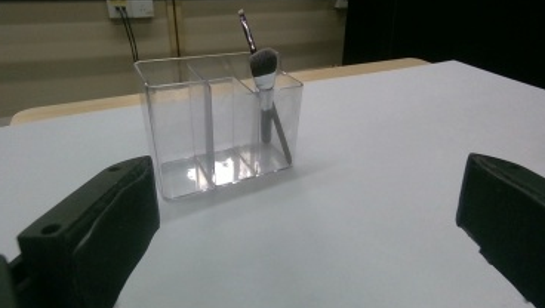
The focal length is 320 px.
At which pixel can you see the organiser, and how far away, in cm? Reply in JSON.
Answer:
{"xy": [216, 120], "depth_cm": 25.0}

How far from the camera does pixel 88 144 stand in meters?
0.34

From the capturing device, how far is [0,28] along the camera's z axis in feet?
3.61

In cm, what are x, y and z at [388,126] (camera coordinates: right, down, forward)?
(14.8, -3.5, 40.7)

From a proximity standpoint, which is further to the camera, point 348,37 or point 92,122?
point 348,37

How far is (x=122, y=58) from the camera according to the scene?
1.34m

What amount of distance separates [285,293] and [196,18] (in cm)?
146.3

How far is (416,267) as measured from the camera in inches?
8.92

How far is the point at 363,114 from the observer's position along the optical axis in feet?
1.42

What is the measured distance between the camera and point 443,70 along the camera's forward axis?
0.62 metres

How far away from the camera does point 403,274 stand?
0.723ft

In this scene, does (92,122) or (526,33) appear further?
(526,33)

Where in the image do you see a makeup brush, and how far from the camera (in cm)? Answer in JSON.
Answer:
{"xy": [262, 70], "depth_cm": 23.9}

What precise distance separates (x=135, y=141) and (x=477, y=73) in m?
0.63

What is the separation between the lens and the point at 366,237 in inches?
9.76

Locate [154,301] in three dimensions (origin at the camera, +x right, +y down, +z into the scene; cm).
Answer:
(-7.1, 8.9, 19.6)

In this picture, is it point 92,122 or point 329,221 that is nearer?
point 329,221

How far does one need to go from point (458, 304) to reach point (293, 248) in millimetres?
111

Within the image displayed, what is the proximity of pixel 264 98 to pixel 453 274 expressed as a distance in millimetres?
189
